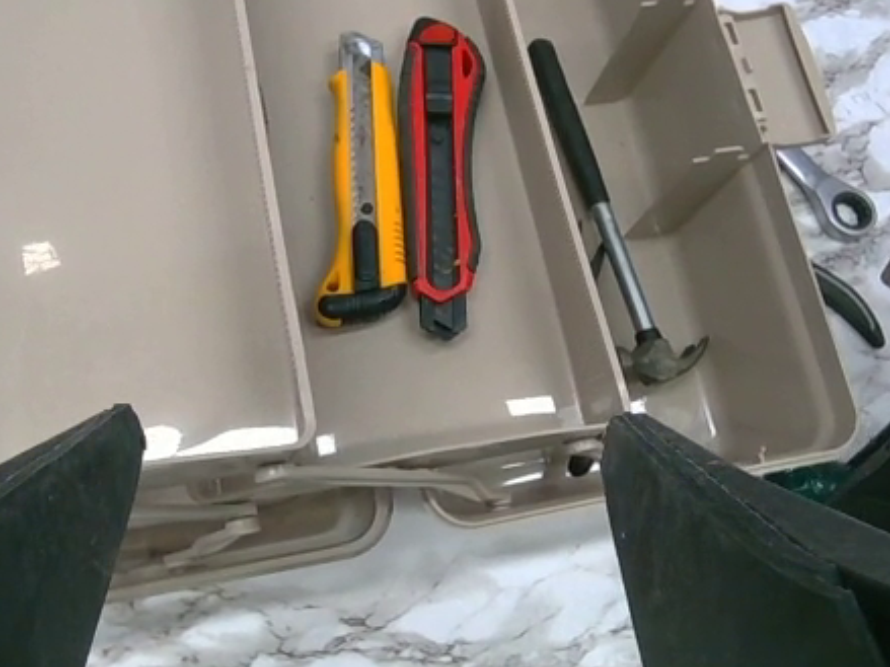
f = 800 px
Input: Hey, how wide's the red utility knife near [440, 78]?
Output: 3.1 cm
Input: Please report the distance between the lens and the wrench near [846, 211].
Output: 53.4 cm
